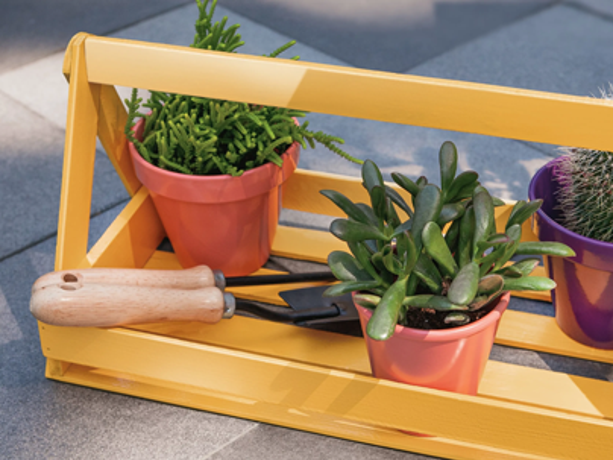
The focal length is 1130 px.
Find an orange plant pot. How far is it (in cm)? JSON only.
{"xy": [219, 211], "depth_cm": 85.5}
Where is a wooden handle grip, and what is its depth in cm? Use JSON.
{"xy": [123, 305], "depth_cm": 76.5}
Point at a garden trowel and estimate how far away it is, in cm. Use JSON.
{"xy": [173, 296], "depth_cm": 78.5}
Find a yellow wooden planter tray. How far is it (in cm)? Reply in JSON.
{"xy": [337, 362], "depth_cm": 82.9}
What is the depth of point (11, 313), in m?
0.895
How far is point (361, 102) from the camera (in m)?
0.755
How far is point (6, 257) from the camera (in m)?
0.964
